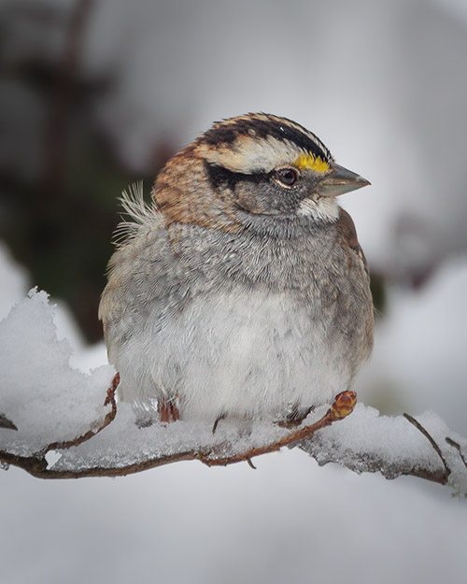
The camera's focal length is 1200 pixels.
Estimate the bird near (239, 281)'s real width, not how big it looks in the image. approx. 4.0 cm
